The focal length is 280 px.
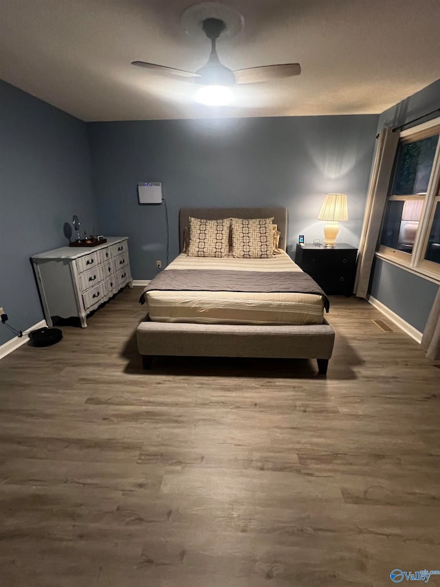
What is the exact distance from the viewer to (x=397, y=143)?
3.18 metres

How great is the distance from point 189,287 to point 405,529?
1.86m

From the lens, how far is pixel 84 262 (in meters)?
2.99

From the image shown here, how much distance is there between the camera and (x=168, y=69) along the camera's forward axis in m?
1.84

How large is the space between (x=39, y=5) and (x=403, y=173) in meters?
3.67

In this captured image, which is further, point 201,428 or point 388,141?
point 388,141

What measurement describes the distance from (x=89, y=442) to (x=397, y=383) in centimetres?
220

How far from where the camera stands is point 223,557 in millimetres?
1124

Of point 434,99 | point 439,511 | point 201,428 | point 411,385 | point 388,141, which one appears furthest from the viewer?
point 388,141

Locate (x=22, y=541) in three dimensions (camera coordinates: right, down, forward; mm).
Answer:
(-843, 1057, 1181)

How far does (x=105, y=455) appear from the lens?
5.12ft

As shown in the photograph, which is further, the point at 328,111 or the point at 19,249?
the point at 328,111

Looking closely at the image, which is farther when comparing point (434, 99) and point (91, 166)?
point (91, 166)

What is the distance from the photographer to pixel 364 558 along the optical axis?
3.66 feet

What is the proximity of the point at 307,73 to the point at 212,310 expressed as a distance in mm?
2159

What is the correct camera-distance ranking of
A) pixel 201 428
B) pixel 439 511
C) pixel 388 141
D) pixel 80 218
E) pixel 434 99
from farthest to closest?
pixel 80 218
pixel 388 141
pixel 434 99
pixel 201 428
pixel 439 511

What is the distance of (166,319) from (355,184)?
3307mm

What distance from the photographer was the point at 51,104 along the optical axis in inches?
122

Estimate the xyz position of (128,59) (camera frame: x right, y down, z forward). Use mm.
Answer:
(-684, -1758, 2078)

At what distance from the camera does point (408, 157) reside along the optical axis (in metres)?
3.24

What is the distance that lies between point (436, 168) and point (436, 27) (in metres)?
1.22

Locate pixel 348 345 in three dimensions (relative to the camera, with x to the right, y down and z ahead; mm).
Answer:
(1240, 502, 2676)

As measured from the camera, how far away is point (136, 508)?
130 centimetres
